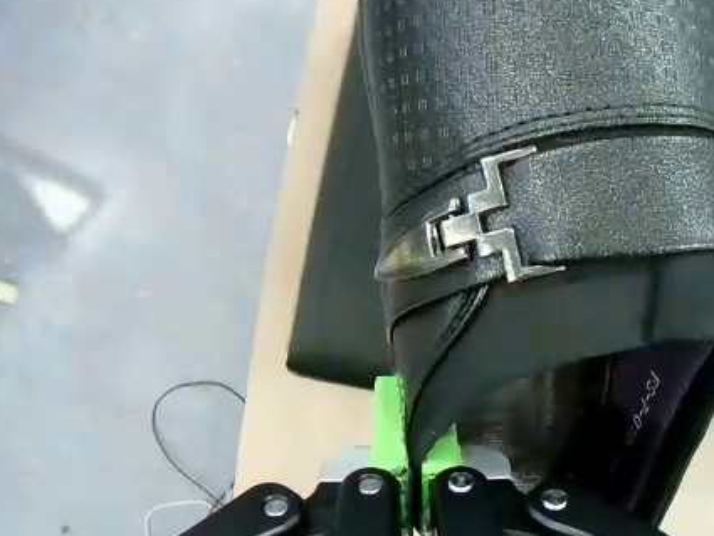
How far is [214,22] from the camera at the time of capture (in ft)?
3.754

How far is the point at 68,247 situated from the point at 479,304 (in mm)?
1245

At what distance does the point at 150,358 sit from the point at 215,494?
318 mm

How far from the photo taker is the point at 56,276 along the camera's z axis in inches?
46.48

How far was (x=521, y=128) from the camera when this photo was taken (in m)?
0.097

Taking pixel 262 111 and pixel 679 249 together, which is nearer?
pixel 679 249

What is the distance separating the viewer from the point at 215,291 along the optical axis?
117.6 cm

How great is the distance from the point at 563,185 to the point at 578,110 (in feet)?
0.044

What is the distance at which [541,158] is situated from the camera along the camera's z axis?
0.096 metres

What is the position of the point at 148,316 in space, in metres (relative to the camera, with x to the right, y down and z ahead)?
(-0.423, 0.100, 1.182)

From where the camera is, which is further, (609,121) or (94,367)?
(94,367)

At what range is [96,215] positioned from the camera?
1.171 meters

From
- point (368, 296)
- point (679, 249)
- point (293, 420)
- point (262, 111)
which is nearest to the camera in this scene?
point (679, 249)

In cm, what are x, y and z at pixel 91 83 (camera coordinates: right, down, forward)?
(-56.2, -38.2, 115.3)

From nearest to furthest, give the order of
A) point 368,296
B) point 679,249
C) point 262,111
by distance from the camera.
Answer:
point 679,249
point 368,296
point 262,111

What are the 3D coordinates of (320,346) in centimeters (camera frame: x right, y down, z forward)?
(-1.6, 3.4, 26.0)

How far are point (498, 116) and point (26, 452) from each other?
1.436m

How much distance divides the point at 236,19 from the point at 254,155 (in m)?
0.286

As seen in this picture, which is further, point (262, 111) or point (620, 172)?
point (262, 111)

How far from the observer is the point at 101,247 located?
1175 millimetres

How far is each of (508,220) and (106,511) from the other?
1377 millimetres

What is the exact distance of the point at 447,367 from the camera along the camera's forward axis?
0.349 ft

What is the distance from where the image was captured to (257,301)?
46.21 inches
